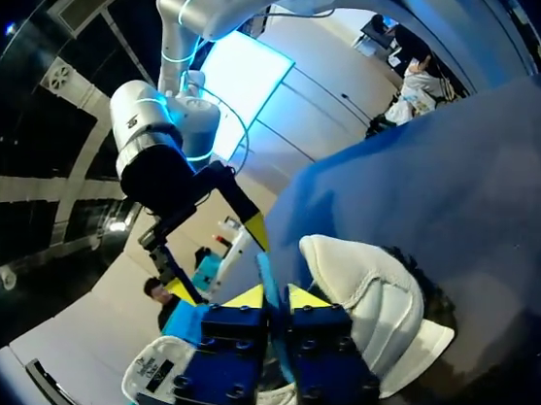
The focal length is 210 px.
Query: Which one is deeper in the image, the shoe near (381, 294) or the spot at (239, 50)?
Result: The spot at (239, 50)
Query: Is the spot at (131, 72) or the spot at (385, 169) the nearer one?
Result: The spot at (385, 169)
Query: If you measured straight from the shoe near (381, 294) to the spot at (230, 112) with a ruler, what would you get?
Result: 1.734m
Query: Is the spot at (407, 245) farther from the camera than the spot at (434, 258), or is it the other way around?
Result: The spot at (407, 245)
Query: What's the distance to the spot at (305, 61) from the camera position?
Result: 2.017m
